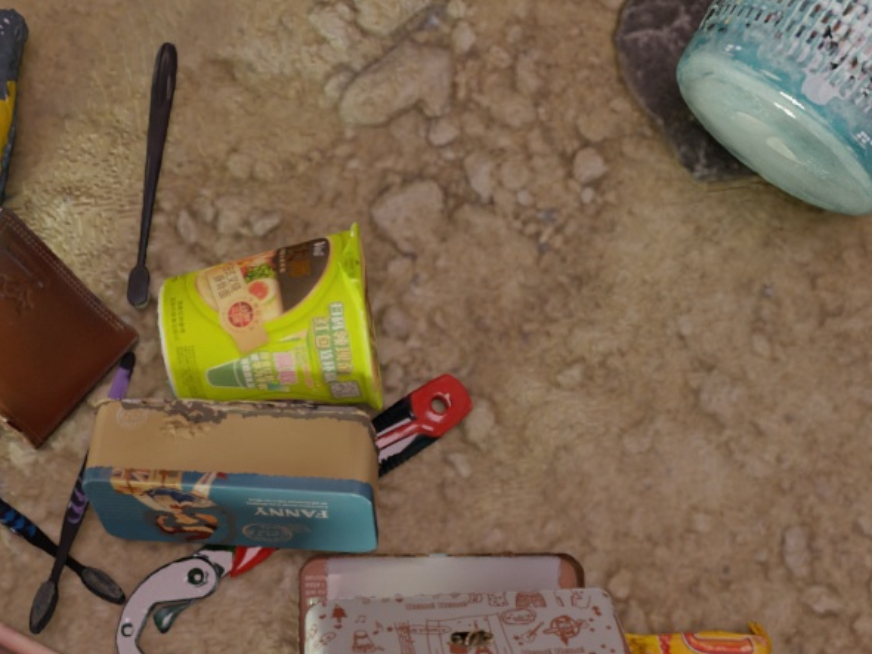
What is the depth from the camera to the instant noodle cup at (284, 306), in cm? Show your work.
Edges: (157, 322), (372, 322)
True size across the line of sight ≈ 12.9 cm
Size in the image = 372 − 157 = 215 px
Focal length ≈ 1360 px
Distance from the camera = focal length × true size ÷ size in the image = 1360 × 12.9 ÷ 215 = 81.6 cm
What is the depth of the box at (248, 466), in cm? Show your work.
Edges: (84, 464), (376, 482)
True size across the line of sight ≈ 17.2 cm
Size in the image = √((376 − 84)² + (482 − 464)²) = 293 px
Distance from the camera = focal length × true size ÷ size in the image = 1360 × 17.2 ÷ 293 = 79.8 cm
